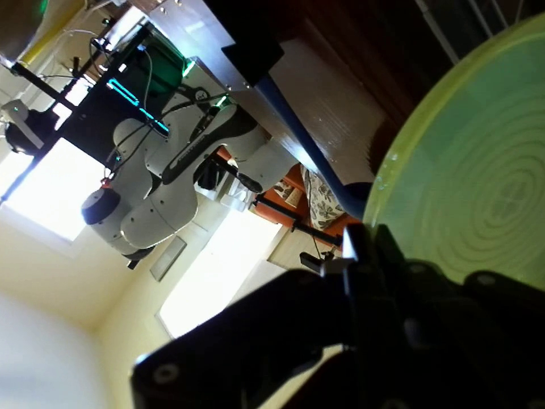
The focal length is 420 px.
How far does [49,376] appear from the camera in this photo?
2.714 meters

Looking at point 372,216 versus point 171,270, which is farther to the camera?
point 171,270

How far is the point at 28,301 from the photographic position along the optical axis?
11.542 feet

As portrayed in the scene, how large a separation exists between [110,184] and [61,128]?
47.2 cm

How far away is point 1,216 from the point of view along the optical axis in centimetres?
333.5

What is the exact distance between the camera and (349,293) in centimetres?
11.1

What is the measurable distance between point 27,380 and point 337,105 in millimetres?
2854

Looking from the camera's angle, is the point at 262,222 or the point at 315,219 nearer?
the point at 315,219

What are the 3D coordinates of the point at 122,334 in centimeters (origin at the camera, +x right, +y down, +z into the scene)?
(-121.8, 106.6, 345.1)

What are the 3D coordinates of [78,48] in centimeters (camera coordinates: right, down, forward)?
(-131.4, -105.7, 288.4)

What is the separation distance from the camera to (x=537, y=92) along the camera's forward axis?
16.9 cm

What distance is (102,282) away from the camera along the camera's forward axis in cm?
375.1

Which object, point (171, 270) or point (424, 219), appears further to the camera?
point (171, 270)

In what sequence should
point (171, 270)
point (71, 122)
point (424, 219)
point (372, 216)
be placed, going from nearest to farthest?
point (372, 216) < point (424, 219) < point (71, 122) < point (171, 270)

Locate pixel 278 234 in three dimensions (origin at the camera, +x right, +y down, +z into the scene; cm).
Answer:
(4.1, 20.1, 275.2)

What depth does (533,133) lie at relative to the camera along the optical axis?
0.182m

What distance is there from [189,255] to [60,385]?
1239 mm

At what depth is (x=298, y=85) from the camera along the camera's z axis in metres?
0.396

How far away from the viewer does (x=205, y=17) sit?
0.929ft

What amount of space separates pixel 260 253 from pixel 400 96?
97.39 inches

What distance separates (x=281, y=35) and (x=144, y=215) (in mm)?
672

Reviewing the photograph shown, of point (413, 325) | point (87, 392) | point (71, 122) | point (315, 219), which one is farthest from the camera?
point (87, 392)

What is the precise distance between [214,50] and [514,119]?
21.7 cm
